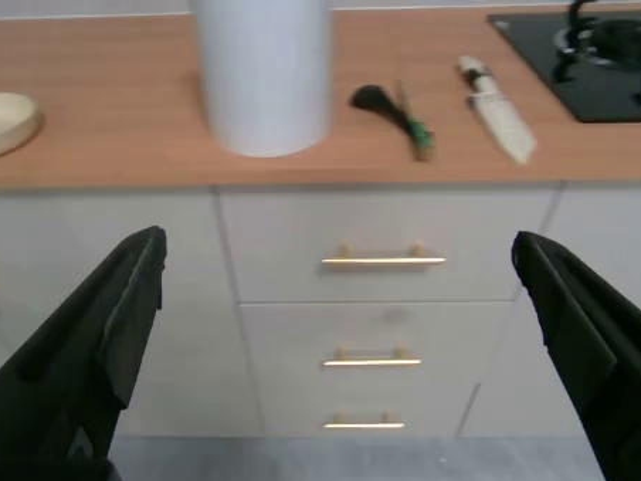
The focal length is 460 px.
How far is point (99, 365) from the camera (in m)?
0.088
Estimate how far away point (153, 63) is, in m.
0.740
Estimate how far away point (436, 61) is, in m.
0.678
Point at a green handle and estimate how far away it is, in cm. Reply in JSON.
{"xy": [421, 135], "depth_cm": 51.8}
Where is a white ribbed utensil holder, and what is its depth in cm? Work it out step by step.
Pixel: (261, 74)
Edge pixels: (203, 78), (331, 78)
Size in the image = 331 - 203 = 128 px
Real size ≈ 13.7 cm
Depth = focal length * real size / size in the image = 460 * 13.7 / 128 = 49.2 cm
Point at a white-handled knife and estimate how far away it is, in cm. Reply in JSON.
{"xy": [497, 109], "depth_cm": 55.0}
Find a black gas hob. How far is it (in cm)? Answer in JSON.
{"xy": [637, 57], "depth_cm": 65.1}
